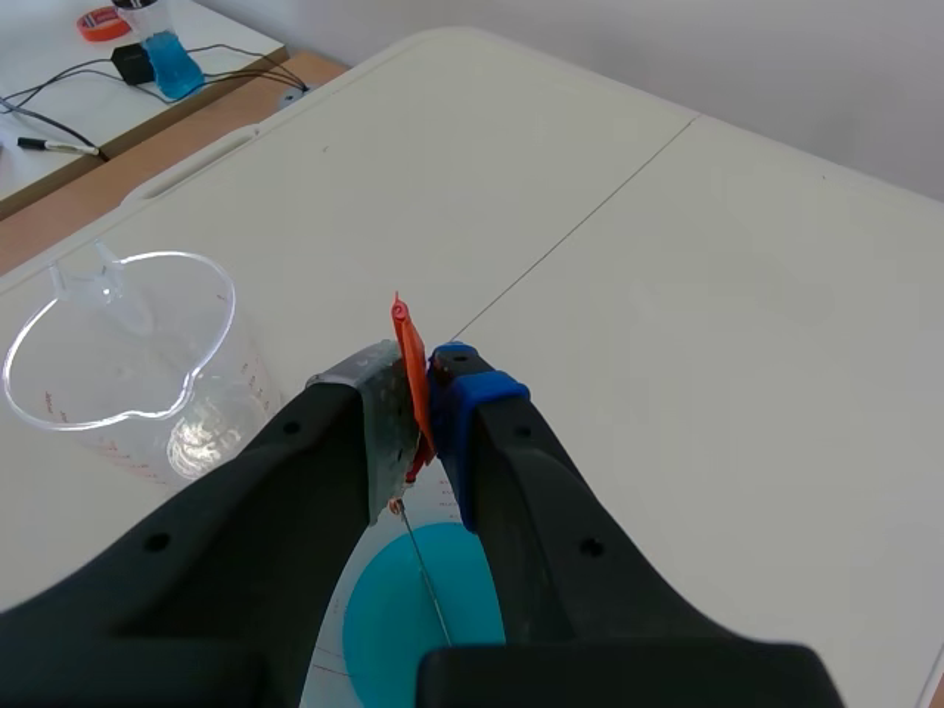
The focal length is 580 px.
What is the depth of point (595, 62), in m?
0.618
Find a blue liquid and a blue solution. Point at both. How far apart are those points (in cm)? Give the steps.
Blue liquid: at (179, 77), depth ≈ 88.0 cm
Blue solution: at (391, 626), depth ≈ 23.0 cm
Gap in the image plane ≈ 68.4 cm
Depth gap = 88.0 - 23.0 = 65.0 cm
Total distance = sqrt(gap in the image plane^2 + depth gap^2) = sqrt(68.4^2 + 65.0^2) = 94.4 cm
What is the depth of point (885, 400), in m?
0.287
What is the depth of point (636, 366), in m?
0.309
